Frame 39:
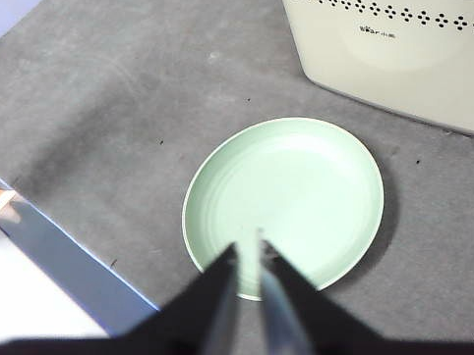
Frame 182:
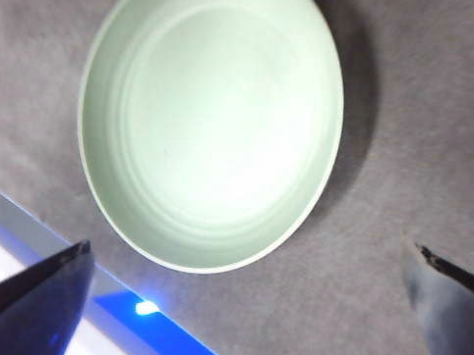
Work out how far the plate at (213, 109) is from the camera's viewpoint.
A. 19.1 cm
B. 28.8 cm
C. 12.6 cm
B
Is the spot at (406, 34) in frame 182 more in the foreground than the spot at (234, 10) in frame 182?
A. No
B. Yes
B
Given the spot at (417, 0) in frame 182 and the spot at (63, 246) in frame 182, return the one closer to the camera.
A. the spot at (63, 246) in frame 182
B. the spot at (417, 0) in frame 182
B
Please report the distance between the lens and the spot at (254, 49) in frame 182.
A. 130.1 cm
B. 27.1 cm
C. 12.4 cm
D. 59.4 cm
B
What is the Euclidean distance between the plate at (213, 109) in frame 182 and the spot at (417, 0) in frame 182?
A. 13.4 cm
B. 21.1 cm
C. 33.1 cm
A
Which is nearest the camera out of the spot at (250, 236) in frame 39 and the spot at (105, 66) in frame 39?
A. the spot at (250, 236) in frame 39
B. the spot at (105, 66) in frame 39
A
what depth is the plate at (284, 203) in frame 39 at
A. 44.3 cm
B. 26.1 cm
A
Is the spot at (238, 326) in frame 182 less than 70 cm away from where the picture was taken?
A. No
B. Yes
B
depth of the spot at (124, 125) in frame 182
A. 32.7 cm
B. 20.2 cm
A
